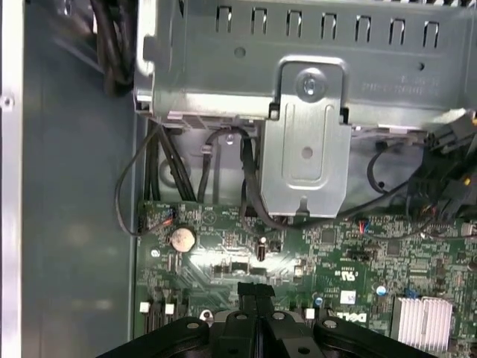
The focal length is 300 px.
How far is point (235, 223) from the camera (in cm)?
25.2
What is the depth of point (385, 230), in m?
0.254
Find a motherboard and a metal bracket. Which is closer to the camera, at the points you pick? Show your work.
Motherboard: at (329, 266), depth ~ 25.6 cm
Metal bracket: at (305, 156), depth ~ 16.5 cm
Depths: 16.5 < 25.6
Closer: metal bracket
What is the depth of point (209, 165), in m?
0.262
